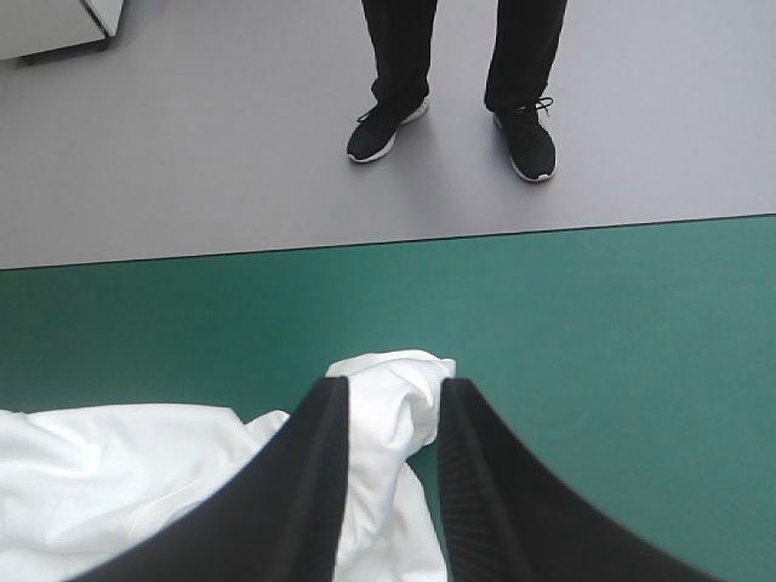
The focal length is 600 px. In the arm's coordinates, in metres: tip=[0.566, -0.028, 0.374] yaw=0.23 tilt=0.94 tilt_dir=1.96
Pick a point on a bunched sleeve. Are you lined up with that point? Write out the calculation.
Bunched sleeve: pixel (389, 365)
Spot straight below the gripper: (478, 568)
Gap right in the image ≈ -0.044 m
Gap up in the image ≈ 0.106 m
Image right, in the arm's axes = (cos(yaw), sin(yaw)) = (cos(0.23), sin(0.23)) = (0.974, 0.228)
Image up, in the arm's axes = (-sin(yaw), cos(yaw)) = (-0.228, 0.974)
Move = gap right · image right + gap up · image up = -0.044 · (0.974, 0.228) + 0.106 · (-0.228, 0.974) = (-0.067, 0.093) m
Goal = tip + move = (0.566, -0.028) + (-0.067, 0.093) = (0.499, 0.065) m
Distance to move = √((-0.067)² + 0.093²) = 0.115 m
Lined up (within 0.02 m)? 0.115 ≥ 0.02, so no
